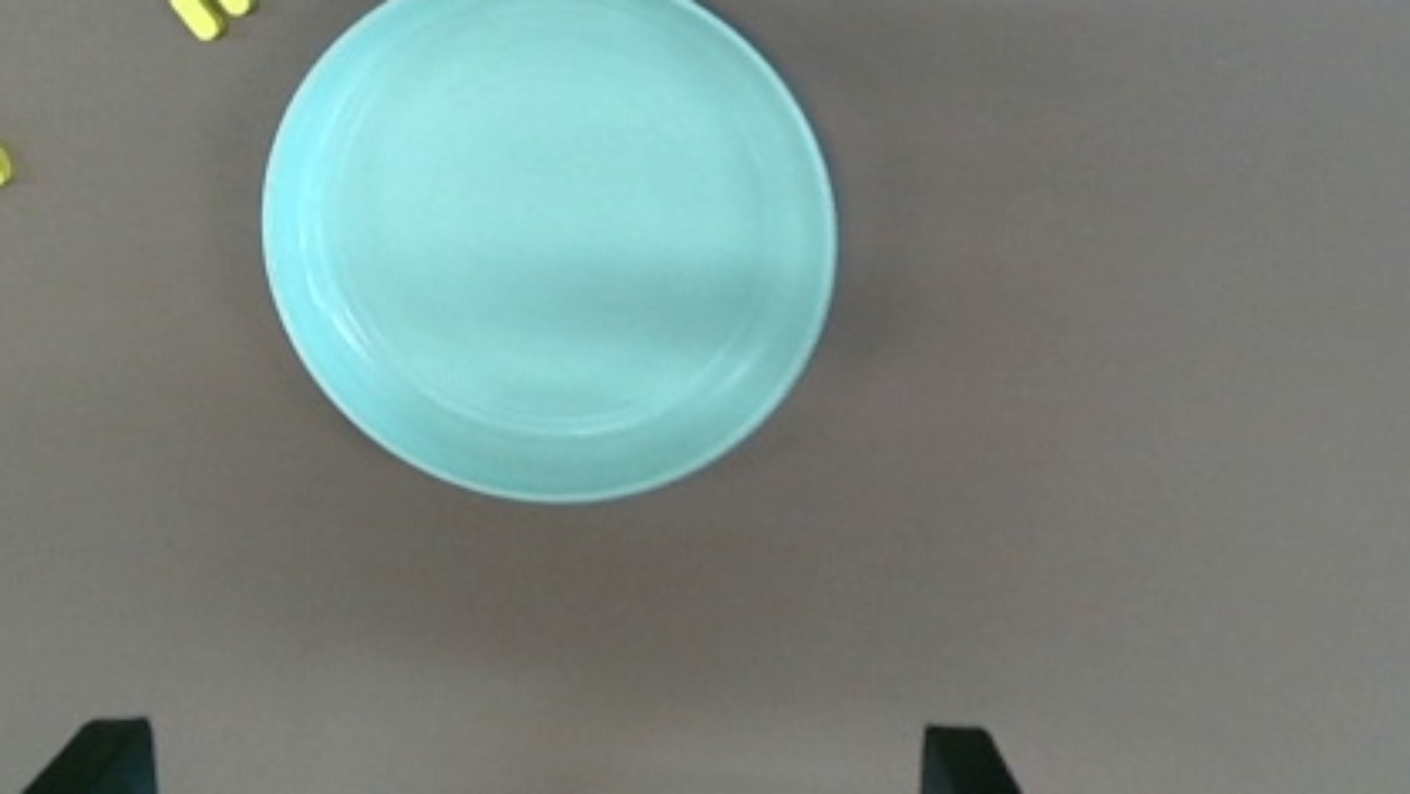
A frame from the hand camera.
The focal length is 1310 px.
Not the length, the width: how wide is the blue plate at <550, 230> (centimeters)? My estimate is 19.9 centimeters.
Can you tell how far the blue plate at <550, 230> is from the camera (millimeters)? Around 470 millimeters.
